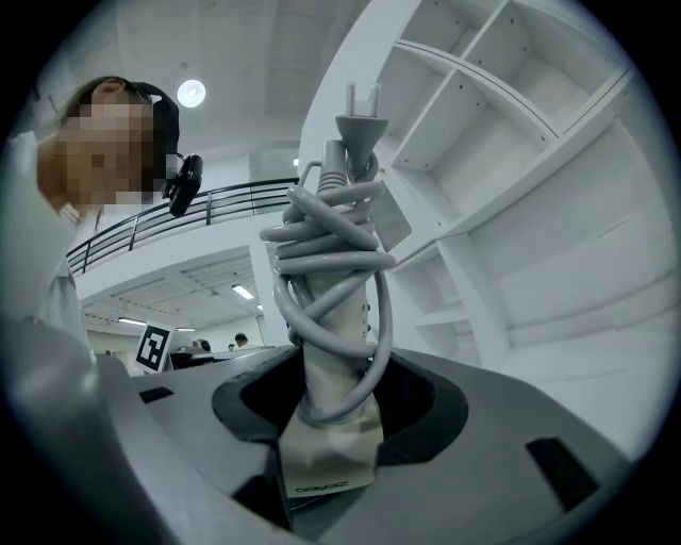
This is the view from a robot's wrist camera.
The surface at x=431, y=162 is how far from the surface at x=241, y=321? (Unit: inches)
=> Just about 206.7 in.
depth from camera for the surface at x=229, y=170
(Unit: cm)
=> The depth is 242.4 cm.
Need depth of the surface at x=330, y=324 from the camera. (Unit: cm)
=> 7.4 cm or so.
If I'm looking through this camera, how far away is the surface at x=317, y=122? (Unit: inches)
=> 53.8 in from the camera.
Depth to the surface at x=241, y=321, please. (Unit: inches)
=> Roughly 162.4 in.
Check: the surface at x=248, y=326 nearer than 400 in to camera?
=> yes
